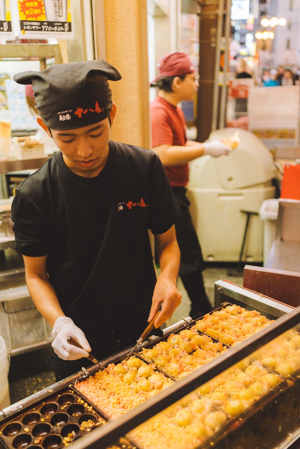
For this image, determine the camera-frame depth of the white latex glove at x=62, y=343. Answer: Looks like 1.57 m.
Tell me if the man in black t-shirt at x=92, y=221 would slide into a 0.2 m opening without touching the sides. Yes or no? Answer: No.
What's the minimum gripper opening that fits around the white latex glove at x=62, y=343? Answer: Close to 0.09 m.
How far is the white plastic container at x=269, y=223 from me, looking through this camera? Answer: Looks like 3.44 m.
